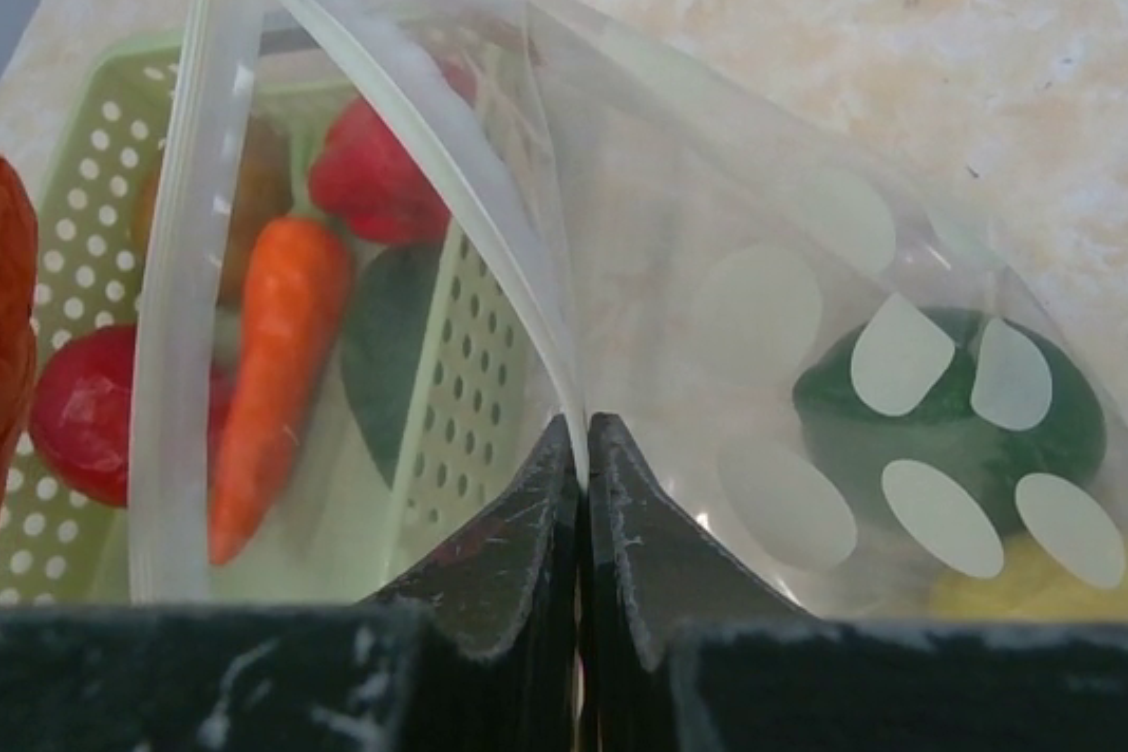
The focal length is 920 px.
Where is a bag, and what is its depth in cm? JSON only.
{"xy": [702, 279], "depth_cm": 35.0}
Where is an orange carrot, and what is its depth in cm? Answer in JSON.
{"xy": [298, 279], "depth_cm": 37.3}
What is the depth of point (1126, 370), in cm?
29.1
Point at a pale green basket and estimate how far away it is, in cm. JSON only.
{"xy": [55, 560], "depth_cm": 37.8}
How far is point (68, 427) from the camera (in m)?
0.341
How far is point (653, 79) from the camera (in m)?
0.394
